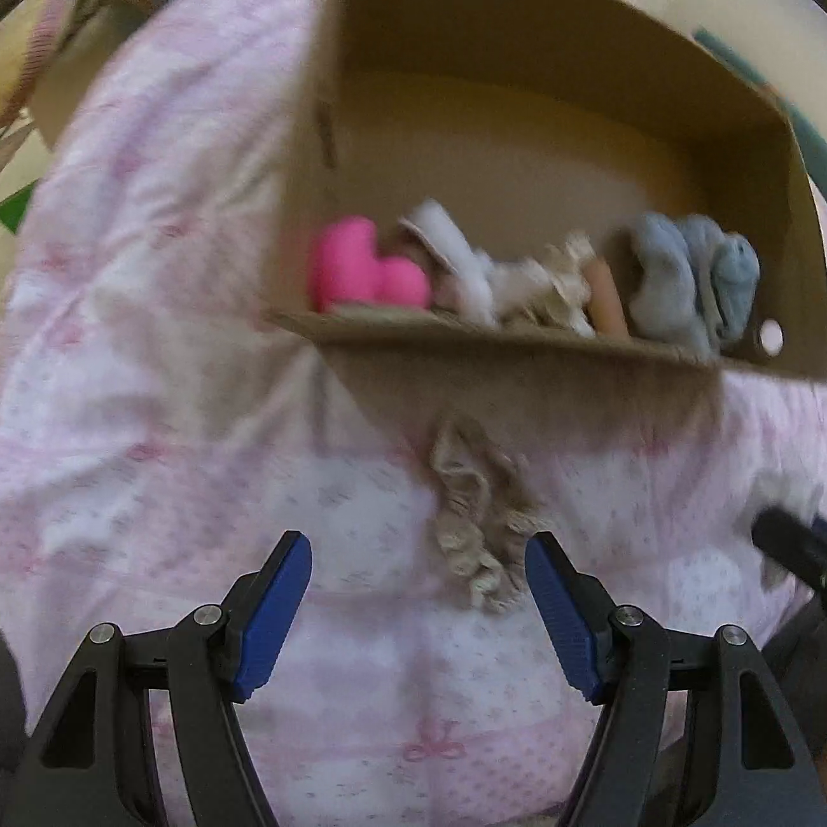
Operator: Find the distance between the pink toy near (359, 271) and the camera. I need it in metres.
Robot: About 0.138 m from the camera.
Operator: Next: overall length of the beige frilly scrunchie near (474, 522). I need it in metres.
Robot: My estimate is 0.085 m.
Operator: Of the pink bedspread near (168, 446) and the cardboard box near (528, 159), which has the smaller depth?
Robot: the pink bedspread
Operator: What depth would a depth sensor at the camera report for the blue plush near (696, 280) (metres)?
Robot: 0.169 m, roughly.
